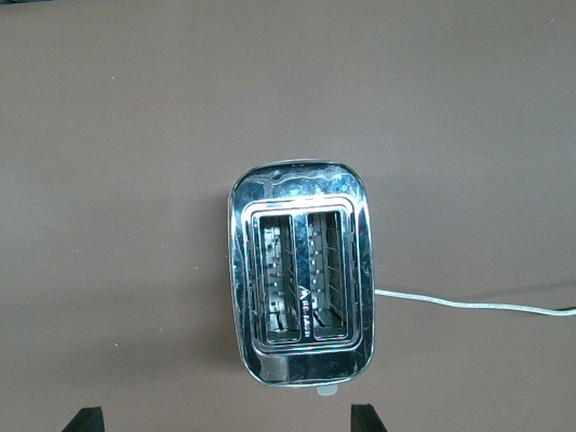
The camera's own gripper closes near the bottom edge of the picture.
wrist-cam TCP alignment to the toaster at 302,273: Right: 64 mm, then up: 12 mm.
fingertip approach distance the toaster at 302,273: 291 mm.
